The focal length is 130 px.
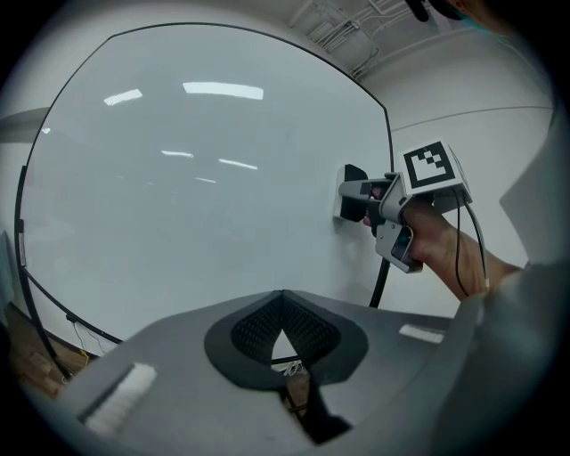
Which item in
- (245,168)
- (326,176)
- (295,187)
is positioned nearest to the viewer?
(245,168)

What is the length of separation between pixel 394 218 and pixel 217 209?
243 mm

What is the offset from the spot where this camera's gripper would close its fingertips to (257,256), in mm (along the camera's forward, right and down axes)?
(104, -51, -3)

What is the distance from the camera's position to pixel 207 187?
0.183m

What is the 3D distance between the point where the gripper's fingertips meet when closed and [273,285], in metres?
0.129

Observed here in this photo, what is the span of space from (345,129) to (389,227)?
0.904 ft

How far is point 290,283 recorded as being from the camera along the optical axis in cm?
23.7

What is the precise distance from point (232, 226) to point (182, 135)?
173 mm

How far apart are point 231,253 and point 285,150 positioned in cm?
19.9

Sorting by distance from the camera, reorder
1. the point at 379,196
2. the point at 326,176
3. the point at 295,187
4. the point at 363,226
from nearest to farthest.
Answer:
the point at 379,196 → the point at 295,187 → the point at 326,176 → the point at 363,226

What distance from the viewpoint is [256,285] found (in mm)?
214

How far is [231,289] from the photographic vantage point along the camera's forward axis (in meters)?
0.199

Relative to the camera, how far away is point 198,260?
0.181 meters

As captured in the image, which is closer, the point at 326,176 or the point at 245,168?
the point at 245,168

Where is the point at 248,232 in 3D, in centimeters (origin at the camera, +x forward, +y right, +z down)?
(20.8, -5.5, 0.9)

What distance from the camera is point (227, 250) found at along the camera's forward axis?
197 mm

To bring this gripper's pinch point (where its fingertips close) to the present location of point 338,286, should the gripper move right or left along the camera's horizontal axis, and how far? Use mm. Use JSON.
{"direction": "right", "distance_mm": 119}

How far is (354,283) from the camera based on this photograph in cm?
30.3

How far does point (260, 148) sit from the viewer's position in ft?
0.682

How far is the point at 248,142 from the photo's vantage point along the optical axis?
0.658 feet

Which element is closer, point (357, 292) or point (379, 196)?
point (379, 196)

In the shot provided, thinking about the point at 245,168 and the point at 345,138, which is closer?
the point at 245,168

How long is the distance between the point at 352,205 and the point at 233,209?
0.214 m

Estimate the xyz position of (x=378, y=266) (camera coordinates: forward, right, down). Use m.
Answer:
(0.343, 0.283, 0.121)

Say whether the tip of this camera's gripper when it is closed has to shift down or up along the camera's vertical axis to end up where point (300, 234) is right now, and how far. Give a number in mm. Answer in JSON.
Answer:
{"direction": "up", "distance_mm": 38}

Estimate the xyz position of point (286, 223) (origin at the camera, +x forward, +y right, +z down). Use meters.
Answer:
(0.230, 0.004, -0.004)

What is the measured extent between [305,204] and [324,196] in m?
0.047
